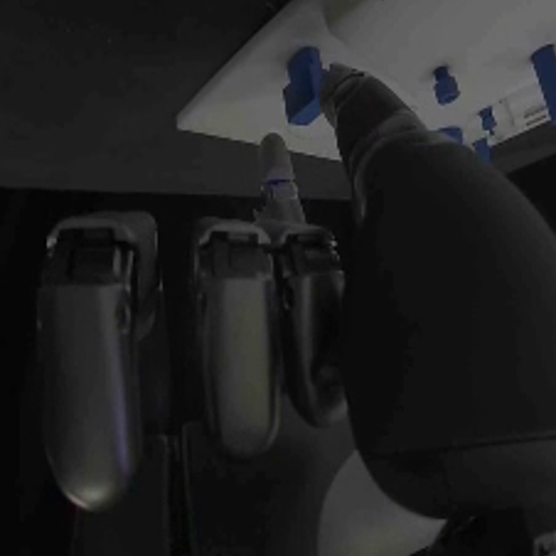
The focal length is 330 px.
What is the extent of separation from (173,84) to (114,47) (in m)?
0.040

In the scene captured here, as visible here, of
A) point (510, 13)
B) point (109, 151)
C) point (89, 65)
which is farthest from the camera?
point (109, 151)

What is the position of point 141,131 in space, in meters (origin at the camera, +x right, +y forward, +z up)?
(-0.092, 0.200, 0.071)

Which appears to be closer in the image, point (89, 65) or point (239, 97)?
point (89, 65)

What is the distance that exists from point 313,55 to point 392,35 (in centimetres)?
3.9

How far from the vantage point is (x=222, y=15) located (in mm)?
124

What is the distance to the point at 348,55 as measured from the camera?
0.487 feet

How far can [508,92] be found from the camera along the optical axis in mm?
216

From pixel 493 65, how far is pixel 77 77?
23.2 centimetres

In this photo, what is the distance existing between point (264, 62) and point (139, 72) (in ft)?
0.214

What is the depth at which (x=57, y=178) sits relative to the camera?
23.1cm

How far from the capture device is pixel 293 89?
14.7 cm

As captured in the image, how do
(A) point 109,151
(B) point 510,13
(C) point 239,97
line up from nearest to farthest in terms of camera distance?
(B) point 510,13
(C) point 239,97
(A) point 109,151

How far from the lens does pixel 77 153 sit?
0.677ft

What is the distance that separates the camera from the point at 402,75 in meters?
0.149

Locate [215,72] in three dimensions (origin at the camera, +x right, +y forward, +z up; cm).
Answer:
(-3.6, 16.1, 8.5)

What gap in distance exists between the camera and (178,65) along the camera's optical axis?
0.490 feet

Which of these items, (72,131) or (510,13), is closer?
(510,13)

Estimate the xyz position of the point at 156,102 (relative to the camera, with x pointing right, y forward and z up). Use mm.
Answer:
(-73, 174, 76)

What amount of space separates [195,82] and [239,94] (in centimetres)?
2.5

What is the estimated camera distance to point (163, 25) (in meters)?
0.123

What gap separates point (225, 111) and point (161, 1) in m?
0.079

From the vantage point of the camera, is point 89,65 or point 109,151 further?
point 109,151
